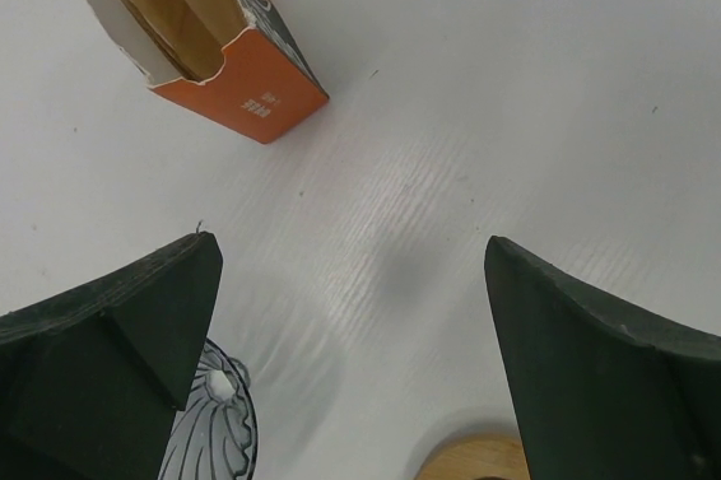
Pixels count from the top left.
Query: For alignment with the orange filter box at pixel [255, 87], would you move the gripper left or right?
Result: left
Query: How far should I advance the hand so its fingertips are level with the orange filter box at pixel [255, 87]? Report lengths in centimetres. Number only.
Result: 10.7
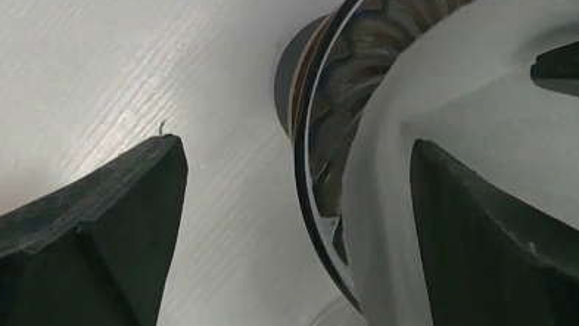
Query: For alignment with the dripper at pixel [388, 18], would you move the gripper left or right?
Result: right
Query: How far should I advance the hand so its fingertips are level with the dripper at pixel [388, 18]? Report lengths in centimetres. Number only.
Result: 1.7
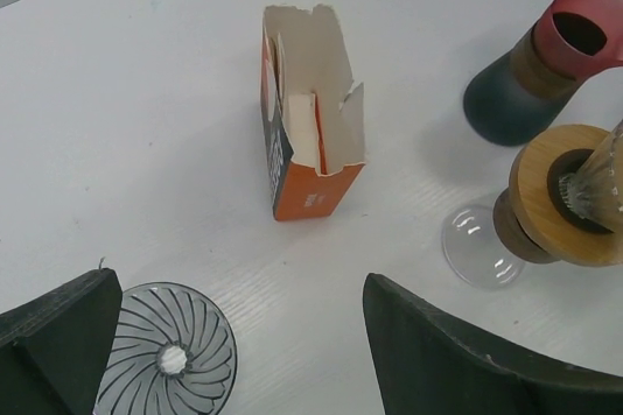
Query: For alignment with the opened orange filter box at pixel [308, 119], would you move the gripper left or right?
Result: right
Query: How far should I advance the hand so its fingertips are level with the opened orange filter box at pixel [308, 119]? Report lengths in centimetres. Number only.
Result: 29.1
